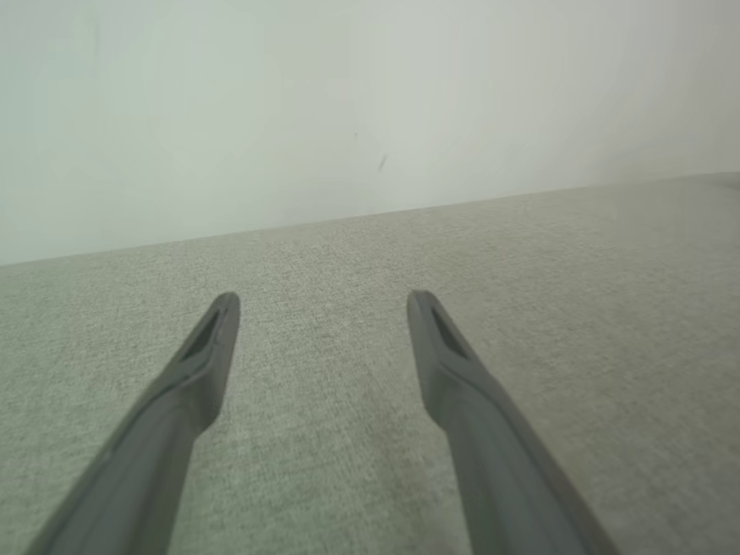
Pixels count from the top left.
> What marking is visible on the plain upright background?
A small dark slanted smudge
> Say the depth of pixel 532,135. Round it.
22 inches
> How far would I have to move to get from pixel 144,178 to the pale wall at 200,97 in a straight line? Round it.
4 inches
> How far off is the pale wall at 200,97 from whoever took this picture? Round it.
15 inches
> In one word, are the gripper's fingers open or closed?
Open
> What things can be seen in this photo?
A pale wall, a grey fabric-like surface and two grey gripper fingers are in view.
